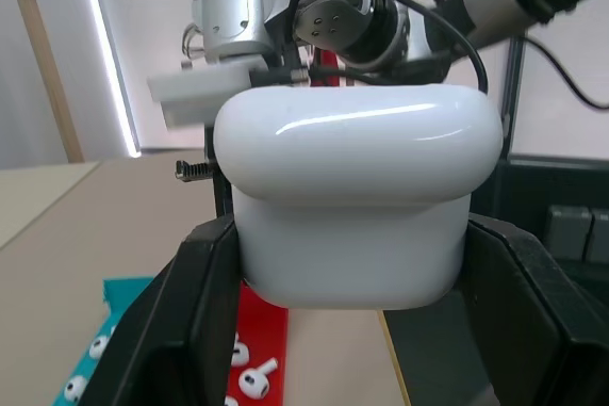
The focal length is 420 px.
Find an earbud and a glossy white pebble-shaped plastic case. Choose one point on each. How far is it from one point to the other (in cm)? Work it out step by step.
Earbud: pixel (253, 382), depth ≈ 24.9 cm
Glossy white pebble-shaped plastic case: pixel (355, 179), depth ≈ 7.3 cm
Difference across the image ≈ 11.7 cm
Depth difference = 24.9 - 7.3 = 17.6 cm
Distance = sqrt(difference across the image^2 + depth difference^2) = sqrt(11.7^2 + 17.6^2) = 21.1 cm
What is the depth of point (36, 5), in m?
0.98
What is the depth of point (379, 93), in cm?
7.5
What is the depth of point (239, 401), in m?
0.24
